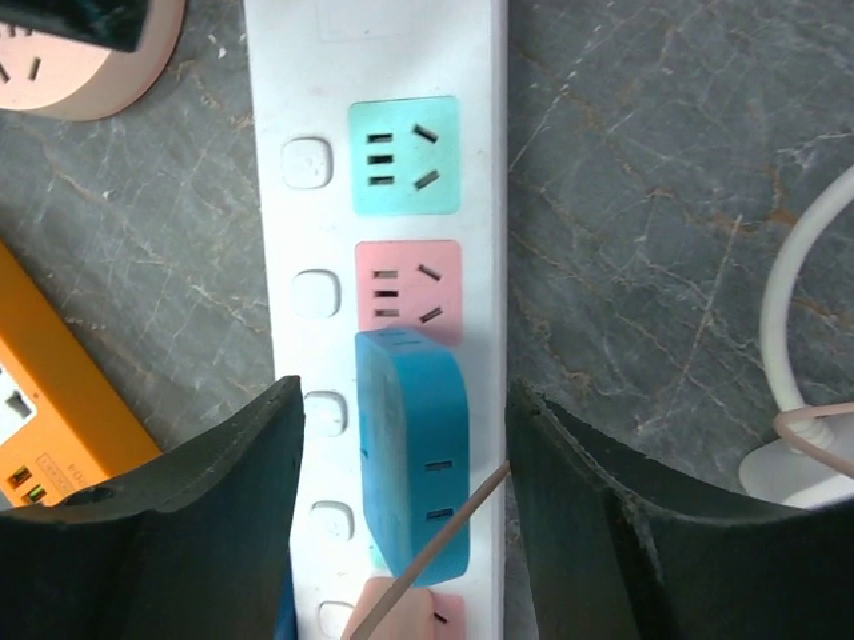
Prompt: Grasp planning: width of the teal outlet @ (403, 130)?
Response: Around 3.3 centimetres.

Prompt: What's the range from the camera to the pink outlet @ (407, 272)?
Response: Around 18.2 centimetres.

